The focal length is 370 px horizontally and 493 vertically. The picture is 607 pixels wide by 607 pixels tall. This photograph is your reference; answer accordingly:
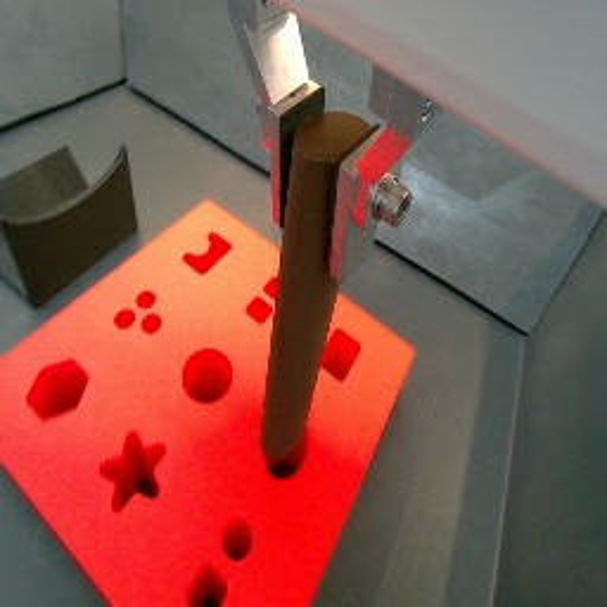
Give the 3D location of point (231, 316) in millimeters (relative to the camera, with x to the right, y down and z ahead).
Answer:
(-52, 6, 295)

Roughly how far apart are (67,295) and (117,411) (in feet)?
0.519

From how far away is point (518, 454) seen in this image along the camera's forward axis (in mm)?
315

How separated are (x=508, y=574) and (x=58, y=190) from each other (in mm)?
491

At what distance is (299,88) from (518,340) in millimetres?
370

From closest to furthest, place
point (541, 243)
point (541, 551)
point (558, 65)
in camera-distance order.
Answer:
point (558, 65) → point (541, 551) → point (541, 243)

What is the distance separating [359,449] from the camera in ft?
0.818

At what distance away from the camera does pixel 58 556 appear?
0.233 meters

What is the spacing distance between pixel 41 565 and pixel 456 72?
11.48 inches

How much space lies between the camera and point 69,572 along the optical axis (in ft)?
0.752

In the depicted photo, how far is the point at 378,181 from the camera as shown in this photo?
4.26 inches

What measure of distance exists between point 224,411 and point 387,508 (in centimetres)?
13.7

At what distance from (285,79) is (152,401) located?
7.23 inches

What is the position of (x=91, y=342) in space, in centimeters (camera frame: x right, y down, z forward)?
(-14.6, 2.0, 26.3)

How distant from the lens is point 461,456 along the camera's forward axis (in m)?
0.314

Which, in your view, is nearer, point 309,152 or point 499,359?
point 309,152

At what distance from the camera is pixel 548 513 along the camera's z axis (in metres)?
0.255

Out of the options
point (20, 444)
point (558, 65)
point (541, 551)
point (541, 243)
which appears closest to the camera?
point (558, 65)

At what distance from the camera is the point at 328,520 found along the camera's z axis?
0.221m

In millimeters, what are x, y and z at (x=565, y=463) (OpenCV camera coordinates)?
(194, 85, 265)

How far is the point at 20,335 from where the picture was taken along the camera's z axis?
31.4cm

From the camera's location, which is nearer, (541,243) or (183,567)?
(183,567)

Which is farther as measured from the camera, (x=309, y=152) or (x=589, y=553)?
(x=589, y=553)
